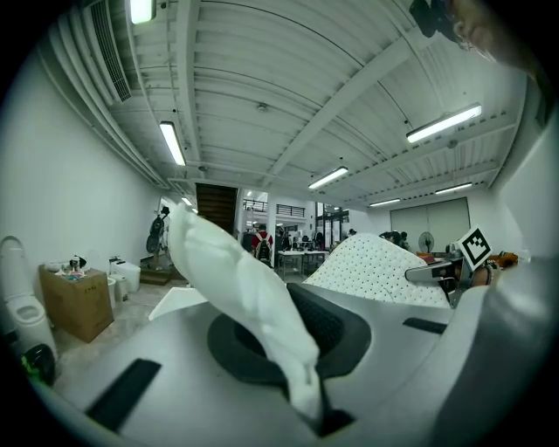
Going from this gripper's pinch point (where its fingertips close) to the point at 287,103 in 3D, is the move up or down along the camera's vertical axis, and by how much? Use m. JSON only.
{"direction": "up", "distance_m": 1.544}

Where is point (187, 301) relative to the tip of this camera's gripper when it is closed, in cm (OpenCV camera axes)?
(-93.3, 73.9, 90.5)

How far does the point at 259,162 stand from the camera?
282.1cm

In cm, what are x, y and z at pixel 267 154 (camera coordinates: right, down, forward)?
(-28.0, -135.8, 248.9)

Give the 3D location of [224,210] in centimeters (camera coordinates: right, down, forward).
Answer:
(-202.9, -36.6, 442.6)

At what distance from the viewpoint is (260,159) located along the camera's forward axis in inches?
105.71

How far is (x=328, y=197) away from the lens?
4597mm

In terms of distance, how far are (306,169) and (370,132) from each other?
1.65 meters

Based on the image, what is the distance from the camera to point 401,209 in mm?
4394

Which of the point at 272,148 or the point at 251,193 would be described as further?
the point at 251,193

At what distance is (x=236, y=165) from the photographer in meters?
2.92

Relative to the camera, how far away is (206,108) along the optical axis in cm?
131.5

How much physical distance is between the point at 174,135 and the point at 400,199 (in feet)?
20.26

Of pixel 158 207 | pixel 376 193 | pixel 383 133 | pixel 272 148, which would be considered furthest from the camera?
pixel 376 193

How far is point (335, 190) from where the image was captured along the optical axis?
4203 millimetres

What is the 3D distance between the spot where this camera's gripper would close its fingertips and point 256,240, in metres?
2.70

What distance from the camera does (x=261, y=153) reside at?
2.46 meters

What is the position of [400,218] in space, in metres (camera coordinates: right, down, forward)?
(5.011, -0.105, 4.464)

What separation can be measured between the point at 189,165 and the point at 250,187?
5.578 feet

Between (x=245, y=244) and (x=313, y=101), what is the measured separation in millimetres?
3539

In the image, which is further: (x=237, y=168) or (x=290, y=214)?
(x=290, y=214)

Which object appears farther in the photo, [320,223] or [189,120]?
[320,223]

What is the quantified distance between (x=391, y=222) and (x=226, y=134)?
21.649 feet

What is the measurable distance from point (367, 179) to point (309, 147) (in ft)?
6.92

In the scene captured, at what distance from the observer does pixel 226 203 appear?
4309 millimetres

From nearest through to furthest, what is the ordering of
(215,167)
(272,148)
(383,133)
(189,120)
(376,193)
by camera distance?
(189,120)
(383,133)
(272,148)
(215,167)
(376,193)

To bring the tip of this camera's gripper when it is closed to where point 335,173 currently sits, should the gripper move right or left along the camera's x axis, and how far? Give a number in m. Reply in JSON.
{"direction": "right", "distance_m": 1.084}
